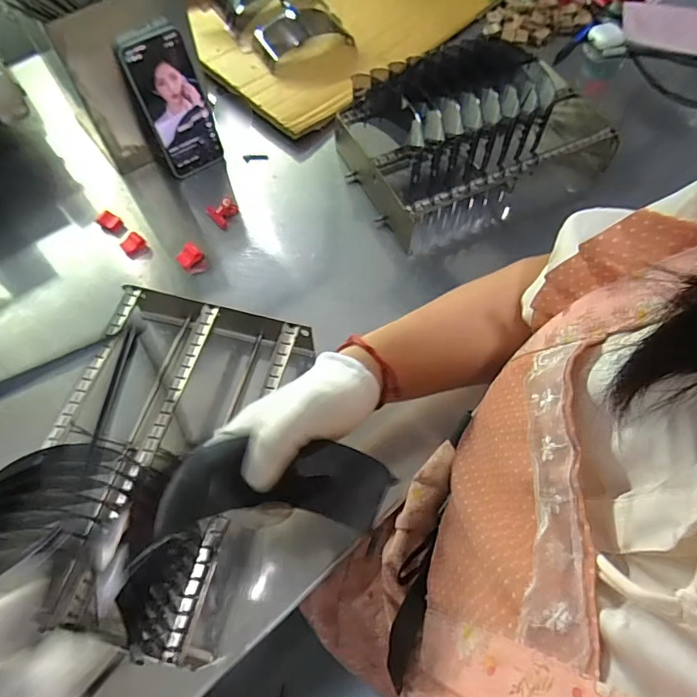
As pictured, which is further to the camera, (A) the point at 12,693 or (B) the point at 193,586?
(B) the point at 193,586

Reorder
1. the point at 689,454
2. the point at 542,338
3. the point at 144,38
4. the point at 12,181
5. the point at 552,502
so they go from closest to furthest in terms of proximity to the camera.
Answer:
the point at 689,454 < the point at 552,502 < the point at 542,338 < the point at 144,38 < the point at 12,181

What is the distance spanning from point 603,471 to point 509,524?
56 mm

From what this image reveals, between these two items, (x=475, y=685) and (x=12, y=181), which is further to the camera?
(x=12, y=181)

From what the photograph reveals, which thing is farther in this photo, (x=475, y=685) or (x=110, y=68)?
(x=110, y=68)

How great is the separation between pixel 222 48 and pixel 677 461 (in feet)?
2.627

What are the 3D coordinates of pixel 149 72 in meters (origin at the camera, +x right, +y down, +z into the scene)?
(-0.228, -0.317, 0.571)

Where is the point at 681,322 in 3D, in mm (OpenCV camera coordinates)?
(133, -10, 199)

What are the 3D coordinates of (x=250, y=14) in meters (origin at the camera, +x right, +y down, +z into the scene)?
(-0.155, -0.526, 0.785)

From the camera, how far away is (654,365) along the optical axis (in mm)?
204

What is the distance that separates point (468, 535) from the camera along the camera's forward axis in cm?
27.5

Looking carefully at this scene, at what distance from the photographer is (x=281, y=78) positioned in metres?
0.742

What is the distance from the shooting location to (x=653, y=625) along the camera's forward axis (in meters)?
0.183

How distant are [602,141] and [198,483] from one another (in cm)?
65.5

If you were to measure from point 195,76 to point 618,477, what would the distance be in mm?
630

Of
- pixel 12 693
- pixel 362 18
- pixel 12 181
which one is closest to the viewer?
pixel 12 693

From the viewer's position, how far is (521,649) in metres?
0.221

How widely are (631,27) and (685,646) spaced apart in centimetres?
97.7

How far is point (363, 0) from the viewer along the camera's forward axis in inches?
32.48

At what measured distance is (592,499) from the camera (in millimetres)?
249

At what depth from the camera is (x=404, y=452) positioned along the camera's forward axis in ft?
2.069

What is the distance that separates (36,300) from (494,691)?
599mm

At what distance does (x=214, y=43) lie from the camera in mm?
748
